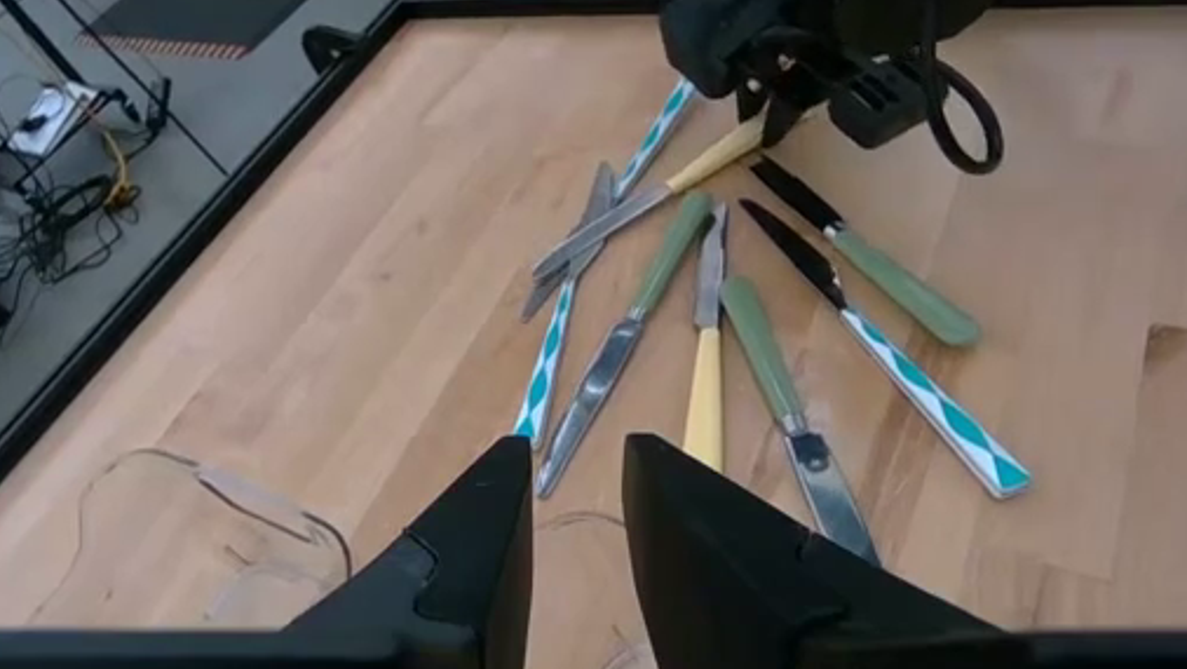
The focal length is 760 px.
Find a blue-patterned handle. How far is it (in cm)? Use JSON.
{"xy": [988, 458], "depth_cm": 32.3}
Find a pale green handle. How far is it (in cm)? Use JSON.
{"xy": [737, 296], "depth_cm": 42.4}
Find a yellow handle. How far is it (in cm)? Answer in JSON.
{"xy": [707, 407], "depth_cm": 38.9}
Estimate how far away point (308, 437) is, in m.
0.477
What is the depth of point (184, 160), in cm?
281.8
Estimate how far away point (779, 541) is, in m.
0.072
